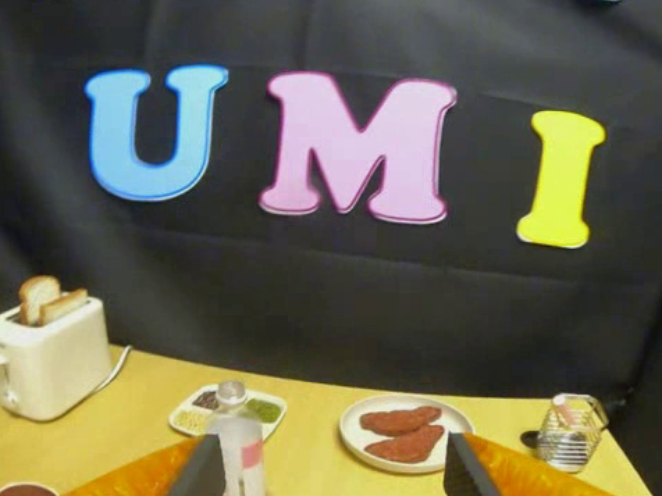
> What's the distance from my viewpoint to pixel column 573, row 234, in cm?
Approximately 80 cm.
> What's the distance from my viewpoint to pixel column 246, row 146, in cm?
Approximately 83 cm.
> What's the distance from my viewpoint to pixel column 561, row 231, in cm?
Approximately 80 cm.
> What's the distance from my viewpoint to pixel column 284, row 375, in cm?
Approximately 89 cm.
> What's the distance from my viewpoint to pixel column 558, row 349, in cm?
Approximately 84 cm.
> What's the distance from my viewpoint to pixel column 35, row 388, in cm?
Approximately 53 cm.
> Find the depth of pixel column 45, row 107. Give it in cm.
Approximately 86 cm.
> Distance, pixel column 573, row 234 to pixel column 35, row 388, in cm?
Approximately 98 cm.
